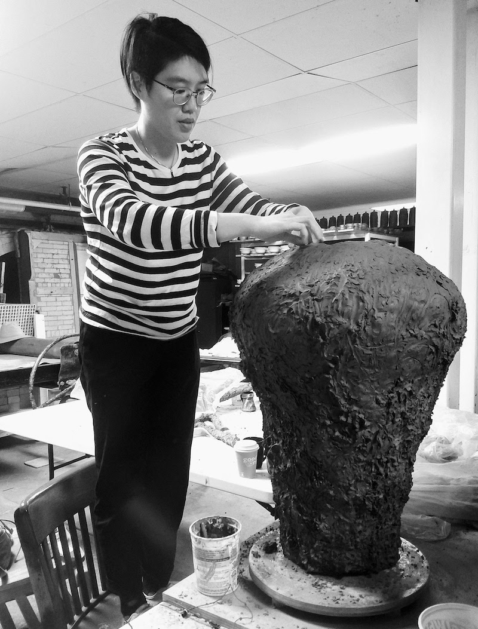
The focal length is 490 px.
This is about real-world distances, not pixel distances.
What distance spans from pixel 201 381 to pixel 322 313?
2.41m

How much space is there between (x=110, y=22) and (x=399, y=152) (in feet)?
10.6

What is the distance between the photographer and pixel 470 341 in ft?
9.36

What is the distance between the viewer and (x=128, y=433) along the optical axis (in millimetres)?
1225

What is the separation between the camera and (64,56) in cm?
297

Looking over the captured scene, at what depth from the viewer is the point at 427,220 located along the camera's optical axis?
242 cm

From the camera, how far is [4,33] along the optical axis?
2711 millimetres

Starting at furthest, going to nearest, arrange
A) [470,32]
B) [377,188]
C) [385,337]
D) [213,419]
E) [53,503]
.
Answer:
[377,188] → [470,32] → [213,419] → [53,503] → [385,337]

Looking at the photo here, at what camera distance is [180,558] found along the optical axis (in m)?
2.45

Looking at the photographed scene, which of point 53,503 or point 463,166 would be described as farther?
point 463,166

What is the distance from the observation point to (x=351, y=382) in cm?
88

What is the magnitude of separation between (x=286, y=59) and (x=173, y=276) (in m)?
2.39

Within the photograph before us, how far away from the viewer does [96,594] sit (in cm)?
137

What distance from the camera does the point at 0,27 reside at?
2.65 m

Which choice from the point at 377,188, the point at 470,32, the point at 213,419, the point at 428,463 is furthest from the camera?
the point at 377,188

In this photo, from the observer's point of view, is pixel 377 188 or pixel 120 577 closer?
pixel 120 577

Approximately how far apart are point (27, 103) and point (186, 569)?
337 centimetres

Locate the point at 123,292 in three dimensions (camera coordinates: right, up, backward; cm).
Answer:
(-27, 5, -117)

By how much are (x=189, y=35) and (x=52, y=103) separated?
3063 mm

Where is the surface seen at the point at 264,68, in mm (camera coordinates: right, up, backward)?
(166, 1570, -3139)

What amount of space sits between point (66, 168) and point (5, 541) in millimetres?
4800

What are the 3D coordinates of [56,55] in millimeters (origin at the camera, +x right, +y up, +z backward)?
(-1096, 1557, -2955)

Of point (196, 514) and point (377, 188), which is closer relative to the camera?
point (196, 514)
